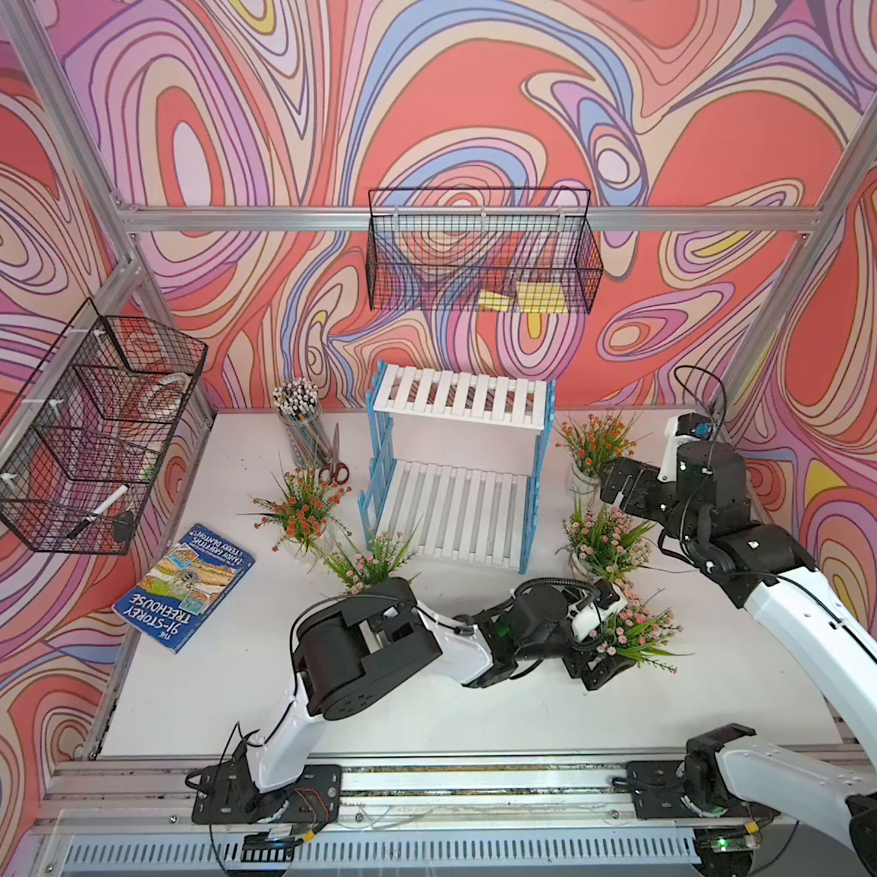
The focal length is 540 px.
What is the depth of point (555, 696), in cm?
83.4
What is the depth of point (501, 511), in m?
1.035
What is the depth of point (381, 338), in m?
1.125
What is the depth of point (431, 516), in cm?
102.4
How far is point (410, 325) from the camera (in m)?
1.106
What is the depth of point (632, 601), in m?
0.768
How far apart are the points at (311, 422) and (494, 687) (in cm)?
58.7
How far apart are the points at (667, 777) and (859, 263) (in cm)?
84.9
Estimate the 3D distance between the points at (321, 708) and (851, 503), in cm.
86.8
